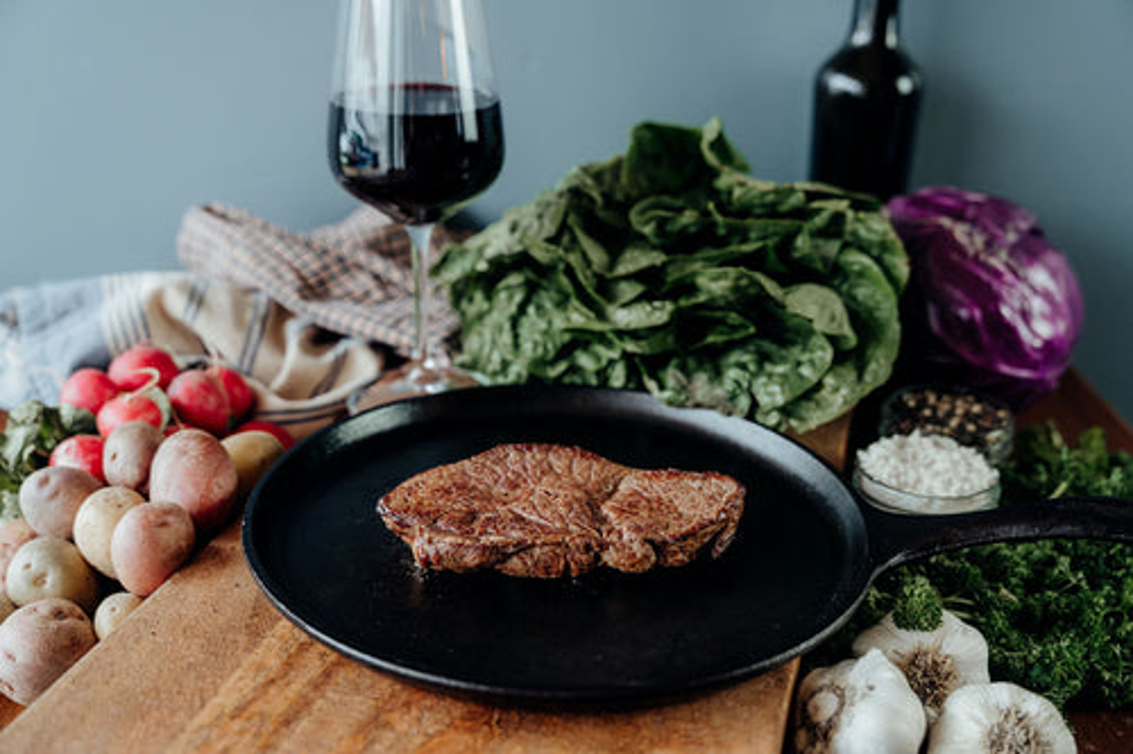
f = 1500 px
farther item, the cooked steak vs the radish bunch located at column 157, row 401 - The radish bunch.
the surface at column 778, row 37 depth - 92.7 cm.
the glass jar of peppercorns located at column 950, row 417 z-depth - 77.5 cm.
distant one of the glass jar of salt located at column 925, row 476, the surface at column 789, row 141 - The surface at column 789, row 141.
distance camera to the surface at column 363, row 41 - 71.2 cm.
the surface at column 875, row 558 range from camera - 60.1 cm.
the cooked steak located at column 560, row 512–the radish bunch located at column 157, row 401 distance - 24.4 cm.
